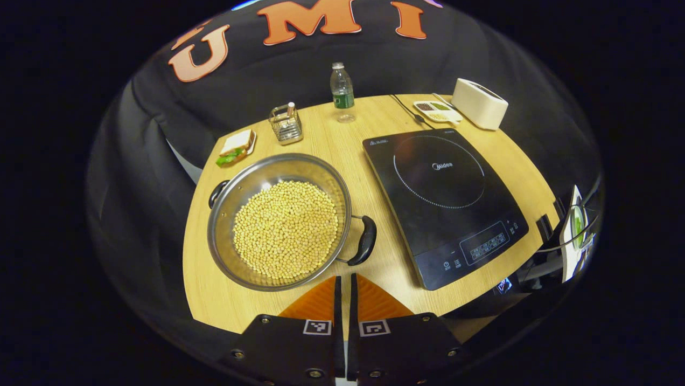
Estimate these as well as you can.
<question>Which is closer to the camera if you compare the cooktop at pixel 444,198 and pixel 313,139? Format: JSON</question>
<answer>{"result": "cooktop at pixel 444,198"}</answer>
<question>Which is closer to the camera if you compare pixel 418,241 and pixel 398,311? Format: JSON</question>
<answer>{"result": "pixel 398,311"}</answer>
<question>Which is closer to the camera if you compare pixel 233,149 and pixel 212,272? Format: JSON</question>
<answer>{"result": "pixel 212,272"}</answer>
